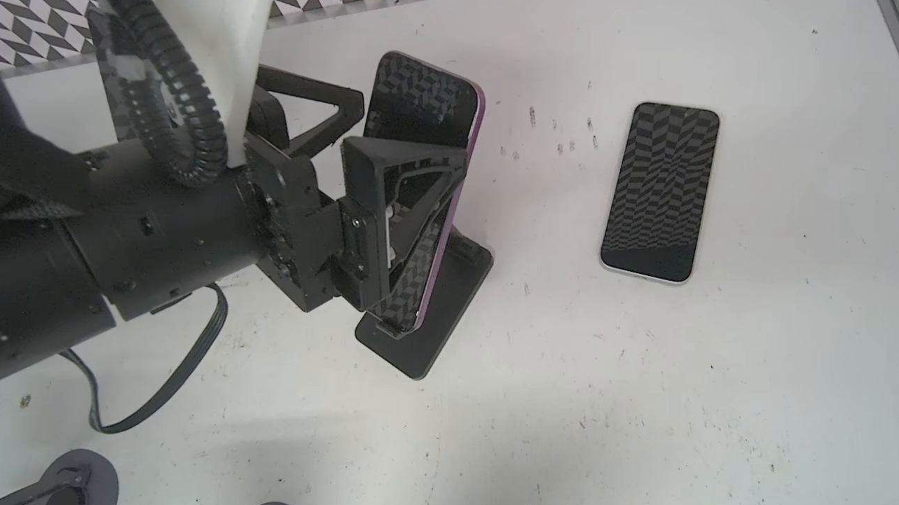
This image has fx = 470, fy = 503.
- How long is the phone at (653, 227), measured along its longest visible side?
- Approximately 6.0 inches.
